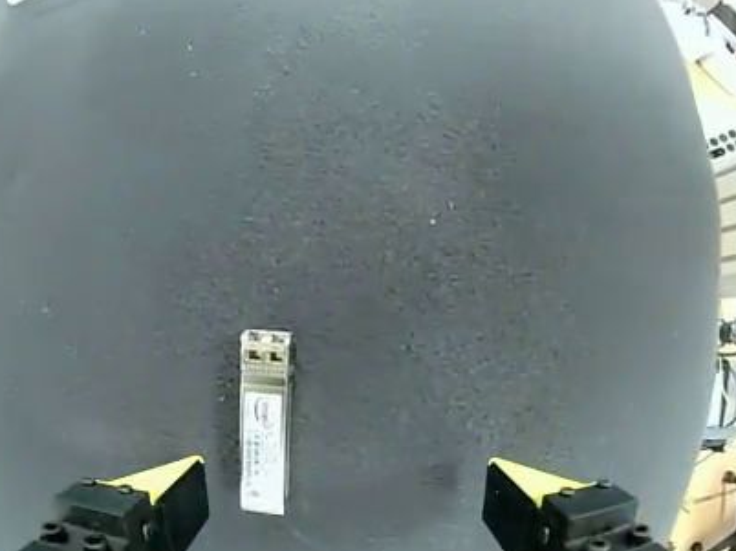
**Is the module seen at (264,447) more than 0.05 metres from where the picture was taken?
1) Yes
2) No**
1

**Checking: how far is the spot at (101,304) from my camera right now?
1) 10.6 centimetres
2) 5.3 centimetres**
1

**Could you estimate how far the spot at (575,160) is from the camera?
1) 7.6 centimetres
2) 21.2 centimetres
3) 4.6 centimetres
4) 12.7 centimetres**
4

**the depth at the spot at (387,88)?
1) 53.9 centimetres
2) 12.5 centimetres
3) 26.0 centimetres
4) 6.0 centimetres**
2

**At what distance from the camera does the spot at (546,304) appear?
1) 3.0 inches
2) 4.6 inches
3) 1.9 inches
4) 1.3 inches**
2

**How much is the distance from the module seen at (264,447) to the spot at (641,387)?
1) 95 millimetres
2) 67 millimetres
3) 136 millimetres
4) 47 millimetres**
3

